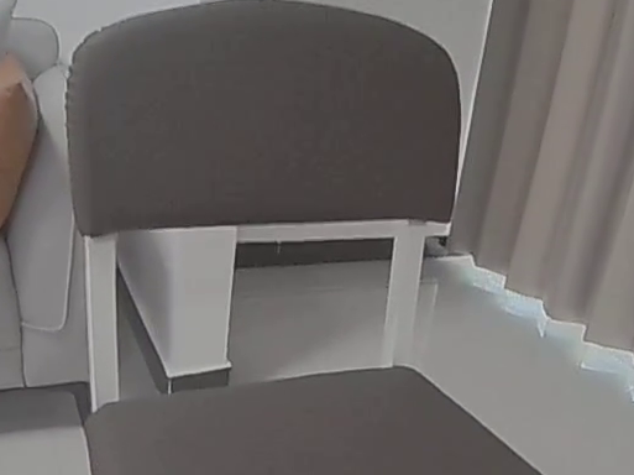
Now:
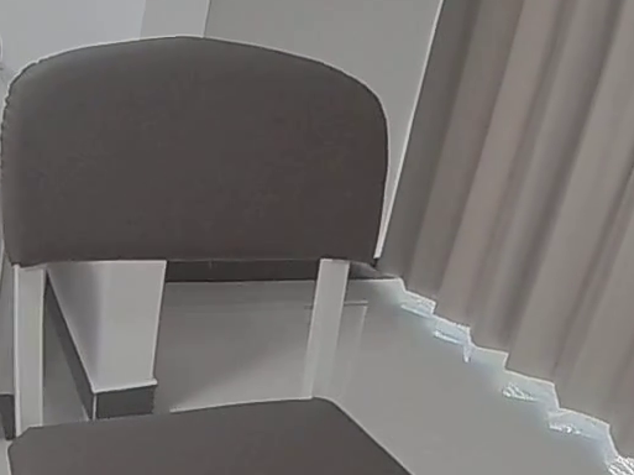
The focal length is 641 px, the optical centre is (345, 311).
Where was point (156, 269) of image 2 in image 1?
[226, 246]
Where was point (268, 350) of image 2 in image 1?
[343, 329]
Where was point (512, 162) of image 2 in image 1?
[580, 129]
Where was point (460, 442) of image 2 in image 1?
[540, 416]
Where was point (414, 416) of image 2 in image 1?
[492, 391]
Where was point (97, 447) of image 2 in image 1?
[175, 419]
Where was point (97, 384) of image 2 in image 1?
[171, 368]
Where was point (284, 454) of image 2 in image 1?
[367, 422]
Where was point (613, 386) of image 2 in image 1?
out of view
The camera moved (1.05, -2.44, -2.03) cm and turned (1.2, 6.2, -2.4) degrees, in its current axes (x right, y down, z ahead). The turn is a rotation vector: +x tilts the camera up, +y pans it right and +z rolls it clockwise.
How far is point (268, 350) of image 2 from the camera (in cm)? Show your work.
Match in image 1: (343, 329)
Lens distortion: small
Corrected for the turn = (343, 329) rotated by (-1.2, -6.2, 2.4) degrees = (272, 341)
Shift in y = 341 - 350 = -9 px, too small to triangulate
Depth ≈ 179.3 cm
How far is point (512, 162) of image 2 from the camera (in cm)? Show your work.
Match in image 1: (580, 129)
Lens distortion: too large to triangulate
Depth ≈ 196.7 cm
